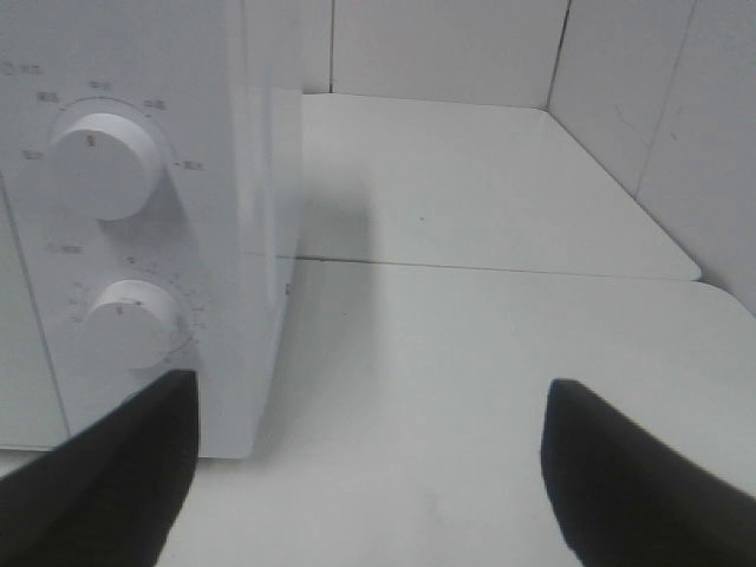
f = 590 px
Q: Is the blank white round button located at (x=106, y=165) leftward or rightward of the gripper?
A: left
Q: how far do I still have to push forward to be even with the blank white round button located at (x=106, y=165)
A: approx. 11.9 centimetres
